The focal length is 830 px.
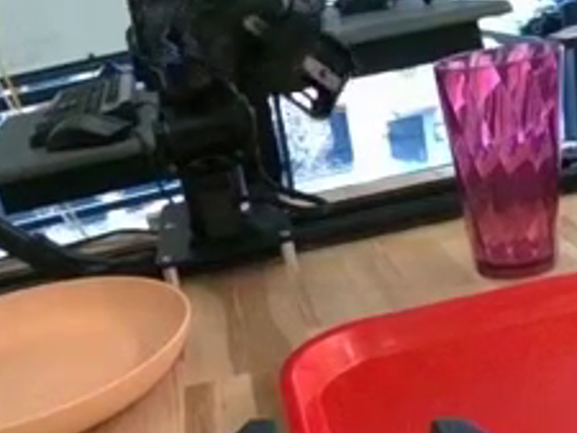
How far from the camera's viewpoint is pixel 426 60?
1.219m

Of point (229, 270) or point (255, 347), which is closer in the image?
point (255, 347)

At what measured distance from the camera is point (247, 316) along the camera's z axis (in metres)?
0.642

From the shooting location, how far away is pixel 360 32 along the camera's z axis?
1.233 m

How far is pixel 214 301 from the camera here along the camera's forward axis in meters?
0.685

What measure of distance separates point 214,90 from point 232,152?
6.0cm

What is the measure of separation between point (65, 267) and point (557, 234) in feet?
1.423

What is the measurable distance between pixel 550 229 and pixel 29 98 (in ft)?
9.486

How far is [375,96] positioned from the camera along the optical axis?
3284mm

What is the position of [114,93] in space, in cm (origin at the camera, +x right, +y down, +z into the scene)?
(-29.5, -20.4, 143.6)

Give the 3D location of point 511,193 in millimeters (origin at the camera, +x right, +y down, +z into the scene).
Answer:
(161, -15, 607)

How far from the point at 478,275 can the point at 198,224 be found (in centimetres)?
26.7

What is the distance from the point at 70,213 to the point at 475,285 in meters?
0.720

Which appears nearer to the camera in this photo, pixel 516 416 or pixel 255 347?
pixel 516 416

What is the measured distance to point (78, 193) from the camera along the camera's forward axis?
3.856 feet

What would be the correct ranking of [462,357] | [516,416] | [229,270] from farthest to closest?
[229,270]
[462,357]
[516,416]

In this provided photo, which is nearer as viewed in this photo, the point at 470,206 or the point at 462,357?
the point at 462,357

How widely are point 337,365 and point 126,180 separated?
0.706m

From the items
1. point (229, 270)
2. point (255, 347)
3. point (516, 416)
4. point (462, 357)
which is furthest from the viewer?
point (229, 270)

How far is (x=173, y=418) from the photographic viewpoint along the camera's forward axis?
0.507 m

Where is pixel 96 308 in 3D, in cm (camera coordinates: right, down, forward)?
(-15.8, 7.6, 67.6)

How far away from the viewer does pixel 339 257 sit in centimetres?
73.5

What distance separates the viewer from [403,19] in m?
1.223
